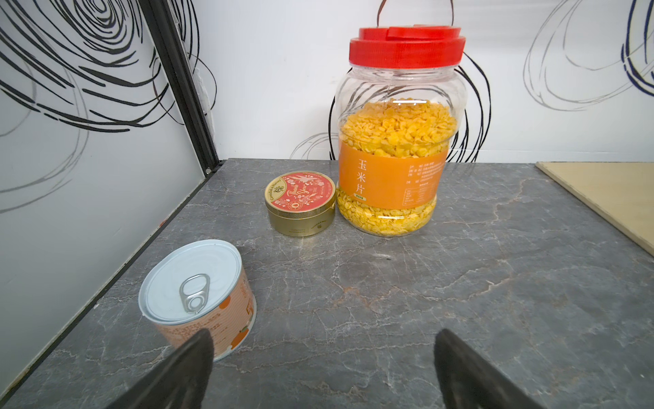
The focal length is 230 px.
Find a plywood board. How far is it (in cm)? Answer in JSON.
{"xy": [593, 179], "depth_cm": 36.7}
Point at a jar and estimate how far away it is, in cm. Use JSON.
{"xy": [400, 95], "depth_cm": 21.1}
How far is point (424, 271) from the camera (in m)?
0.253
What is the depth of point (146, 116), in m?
0.372
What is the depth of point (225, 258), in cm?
19.7
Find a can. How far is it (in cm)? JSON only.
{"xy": [196, 293], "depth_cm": 17.4}
